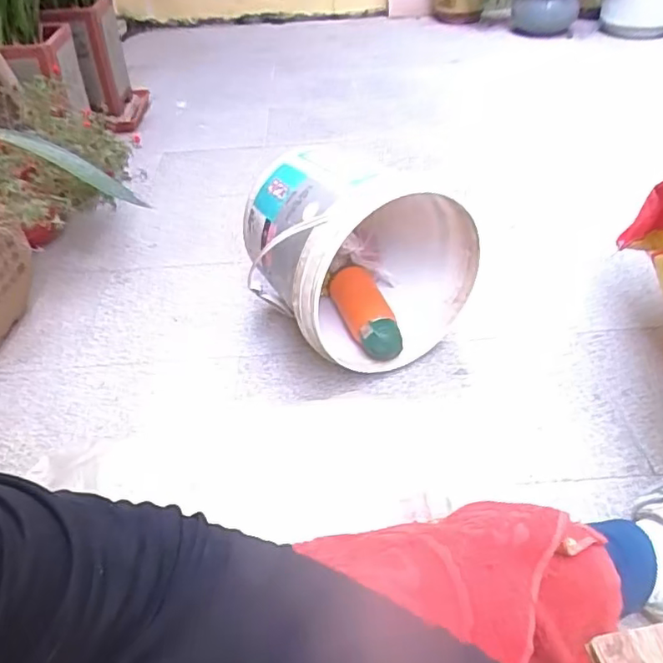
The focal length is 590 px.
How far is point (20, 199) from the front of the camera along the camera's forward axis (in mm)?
1018

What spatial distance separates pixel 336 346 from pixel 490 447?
0.927ft

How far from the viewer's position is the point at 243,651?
24.3cm

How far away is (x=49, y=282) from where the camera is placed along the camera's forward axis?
1257 mm

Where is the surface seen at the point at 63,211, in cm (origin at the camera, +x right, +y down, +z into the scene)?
(-52.6, -23.5, 114.7)

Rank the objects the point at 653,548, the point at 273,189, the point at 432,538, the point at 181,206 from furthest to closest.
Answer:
the point at 181,206
the point at 273,189
the point at 653,548
the point at 432,538

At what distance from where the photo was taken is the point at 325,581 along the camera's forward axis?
269 millimetres

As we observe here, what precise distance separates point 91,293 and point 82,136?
31.5 cm

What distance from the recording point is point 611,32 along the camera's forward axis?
92.09 inches

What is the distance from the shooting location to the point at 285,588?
26.4cm

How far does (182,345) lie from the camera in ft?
3.455

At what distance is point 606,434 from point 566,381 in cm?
11.4

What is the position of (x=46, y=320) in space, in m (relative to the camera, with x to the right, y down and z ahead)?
(-0.559, -0.022, 1.148)

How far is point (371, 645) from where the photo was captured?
0.249m

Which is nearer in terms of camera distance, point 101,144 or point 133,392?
point 133,392

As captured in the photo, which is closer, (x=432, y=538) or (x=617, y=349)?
(x=432, y=538)

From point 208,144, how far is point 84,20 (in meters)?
0.535

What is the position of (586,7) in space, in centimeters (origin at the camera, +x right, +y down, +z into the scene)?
(100.5, -127.5, 230.7)

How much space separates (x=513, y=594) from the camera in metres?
0.435

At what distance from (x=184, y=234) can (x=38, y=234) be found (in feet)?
1.067

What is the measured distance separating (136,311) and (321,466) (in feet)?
1.726

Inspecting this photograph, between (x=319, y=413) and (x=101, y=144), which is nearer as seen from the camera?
(x=319, y=413)

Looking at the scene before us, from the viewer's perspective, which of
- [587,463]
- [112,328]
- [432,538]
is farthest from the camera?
[112,328]
